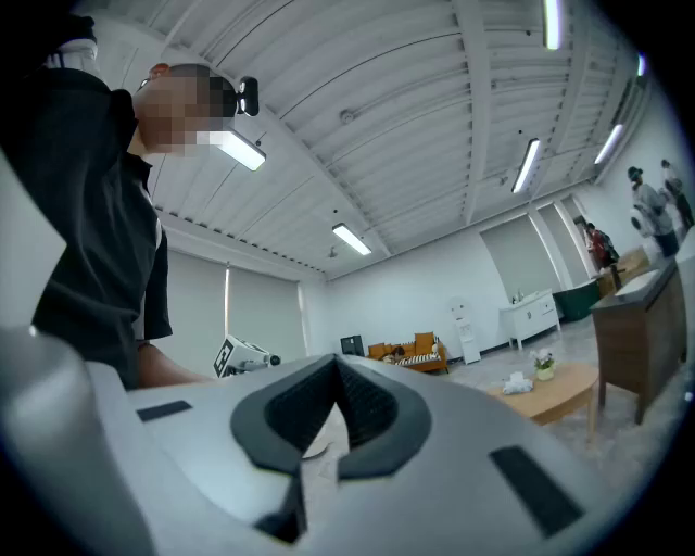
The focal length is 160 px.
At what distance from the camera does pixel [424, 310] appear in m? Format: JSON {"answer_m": 3.39}
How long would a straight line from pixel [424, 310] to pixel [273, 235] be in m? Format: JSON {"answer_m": 3.47}
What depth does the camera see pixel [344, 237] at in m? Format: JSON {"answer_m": 2.47}
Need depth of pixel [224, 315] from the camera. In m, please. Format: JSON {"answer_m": 2.30}
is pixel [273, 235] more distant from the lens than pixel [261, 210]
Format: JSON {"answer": true}
